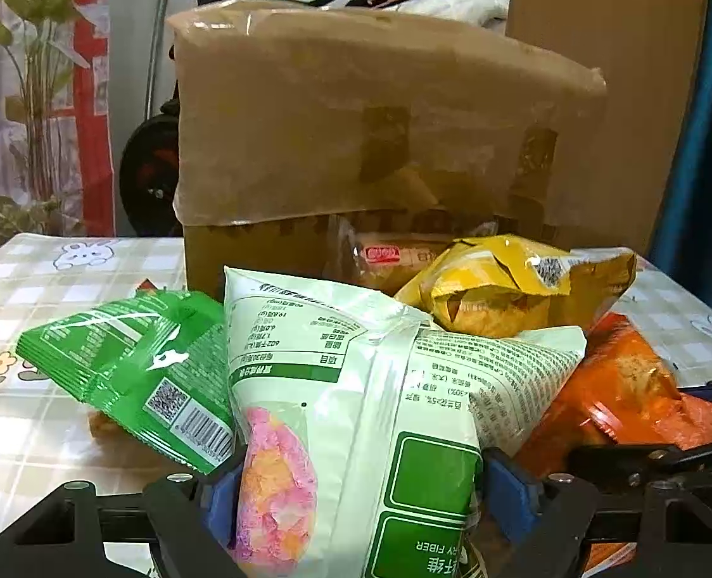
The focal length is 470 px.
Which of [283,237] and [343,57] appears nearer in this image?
[343,57]

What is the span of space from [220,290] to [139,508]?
24.3 cm

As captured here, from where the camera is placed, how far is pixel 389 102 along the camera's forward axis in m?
0.276

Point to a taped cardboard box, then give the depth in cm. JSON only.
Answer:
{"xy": [379, 149], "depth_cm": 29.0}

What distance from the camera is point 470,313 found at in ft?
0.634

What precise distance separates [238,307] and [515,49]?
0.827 feet

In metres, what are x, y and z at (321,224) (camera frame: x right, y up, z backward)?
(-0.022, 0.042, -0.306)

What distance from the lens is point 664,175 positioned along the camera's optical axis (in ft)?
2.138

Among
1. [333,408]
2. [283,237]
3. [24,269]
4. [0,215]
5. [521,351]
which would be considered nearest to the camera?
[333,408]

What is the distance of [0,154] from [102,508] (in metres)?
1.005

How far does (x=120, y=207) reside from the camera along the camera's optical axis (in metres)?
1.431

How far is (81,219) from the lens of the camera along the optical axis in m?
1.012

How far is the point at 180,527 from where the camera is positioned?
2.90 inches

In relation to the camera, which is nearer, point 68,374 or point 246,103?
point 68,374

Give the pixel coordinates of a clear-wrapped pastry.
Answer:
(397,256)

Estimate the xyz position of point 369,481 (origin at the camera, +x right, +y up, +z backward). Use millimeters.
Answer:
(3, -47, -109)

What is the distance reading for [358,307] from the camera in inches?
5.95

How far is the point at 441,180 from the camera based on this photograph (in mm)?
309

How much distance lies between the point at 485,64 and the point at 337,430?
0.256 metres

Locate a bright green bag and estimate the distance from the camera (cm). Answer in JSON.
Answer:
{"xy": [144, 370], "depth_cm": 20.9}
